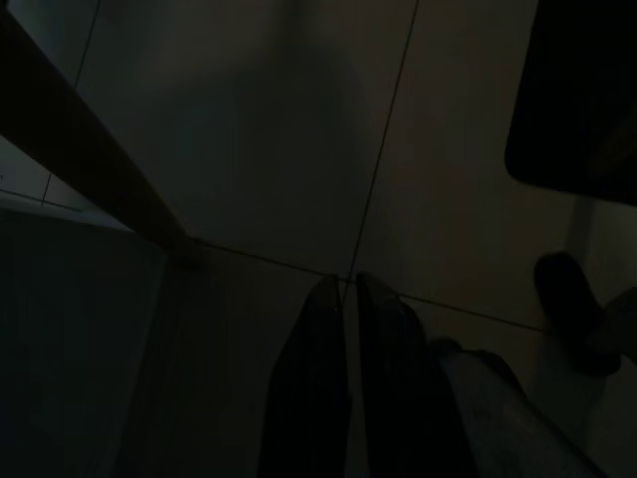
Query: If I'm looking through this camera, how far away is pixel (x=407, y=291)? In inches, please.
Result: 26.0 inches
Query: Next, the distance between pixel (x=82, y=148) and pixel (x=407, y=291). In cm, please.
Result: 52.0 centimetres
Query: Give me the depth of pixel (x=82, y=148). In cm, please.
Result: 27.1 centimetres
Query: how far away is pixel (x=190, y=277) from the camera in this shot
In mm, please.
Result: 681 millimetres
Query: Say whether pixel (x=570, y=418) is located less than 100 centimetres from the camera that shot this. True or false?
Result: True
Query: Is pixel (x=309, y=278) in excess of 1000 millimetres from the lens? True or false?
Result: False
